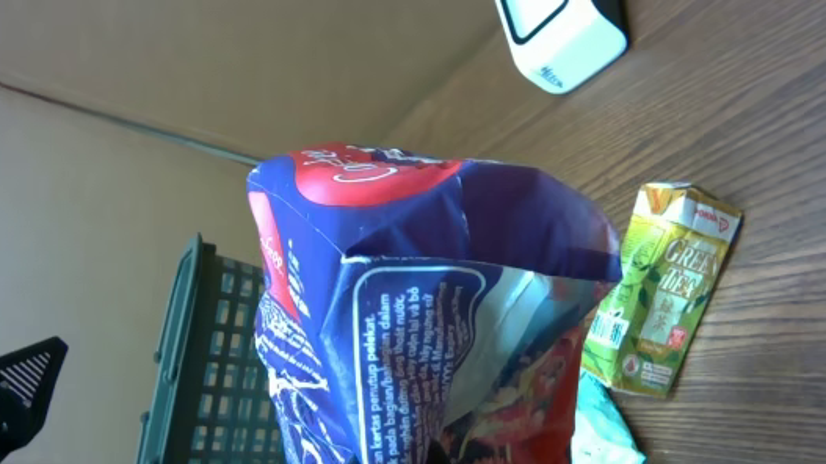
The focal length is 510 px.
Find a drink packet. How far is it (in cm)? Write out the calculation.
Location: (682, 224)
Endpoints: (623, 389), (696, 189)
Size in pixels = sqrt((696 - 623)^2 + (389 - 189)^2) = 213 px
Real size: about 13.2 cm
Distance from the camera = focal length * real size / size in pixels = 510 * 13.2 / 213 = 31.6 cm
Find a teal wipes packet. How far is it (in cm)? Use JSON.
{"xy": [607, 456], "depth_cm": 35.2}
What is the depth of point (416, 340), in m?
0.08
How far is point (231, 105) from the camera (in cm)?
91.1
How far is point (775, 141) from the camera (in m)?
0.32
